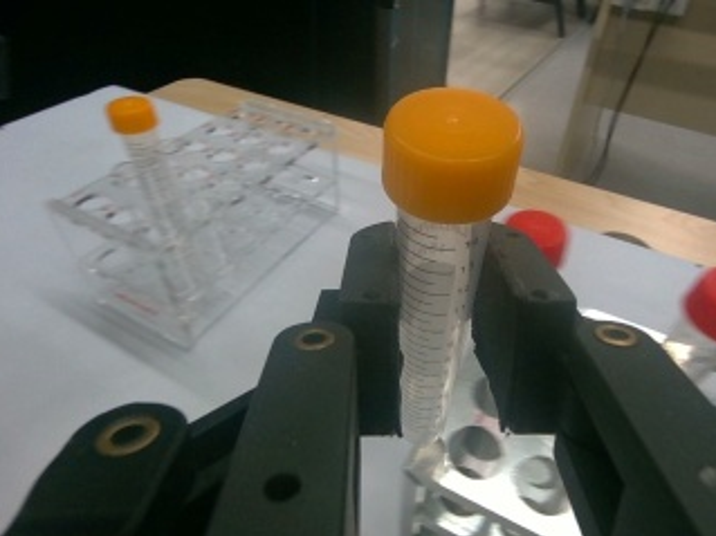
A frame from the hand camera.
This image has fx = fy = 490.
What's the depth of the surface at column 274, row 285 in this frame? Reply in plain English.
It's about 12.7 inches away.
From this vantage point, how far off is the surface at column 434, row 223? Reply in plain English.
I'd say 2.7 inches.
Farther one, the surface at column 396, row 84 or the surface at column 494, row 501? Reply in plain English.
Probably the surface at column 396, row 84.
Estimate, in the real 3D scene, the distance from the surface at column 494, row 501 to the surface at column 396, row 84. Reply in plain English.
Best guess: 64.6 inches.
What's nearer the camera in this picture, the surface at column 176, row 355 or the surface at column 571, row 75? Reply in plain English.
Pretty sure it's the surface at column 176, row 355.
